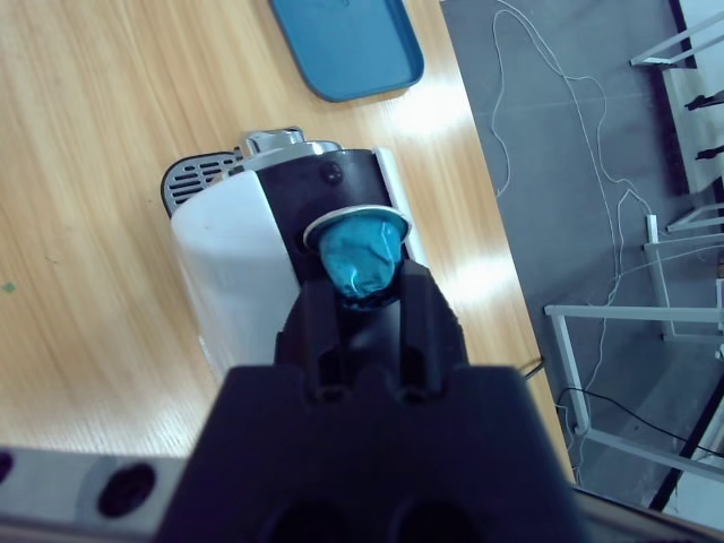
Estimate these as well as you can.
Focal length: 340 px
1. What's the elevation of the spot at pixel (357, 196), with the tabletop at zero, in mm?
around 220 mm
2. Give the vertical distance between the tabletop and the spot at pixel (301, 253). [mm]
around 218 mm
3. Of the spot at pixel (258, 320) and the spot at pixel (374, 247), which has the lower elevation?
the spot at pixel (258, 320)
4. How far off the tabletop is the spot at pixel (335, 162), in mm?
around 221 mm
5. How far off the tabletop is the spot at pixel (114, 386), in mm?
around 0 mm
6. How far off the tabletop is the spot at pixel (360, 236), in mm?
around 237 mm
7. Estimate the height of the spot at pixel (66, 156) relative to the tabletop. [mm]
around 0 mm
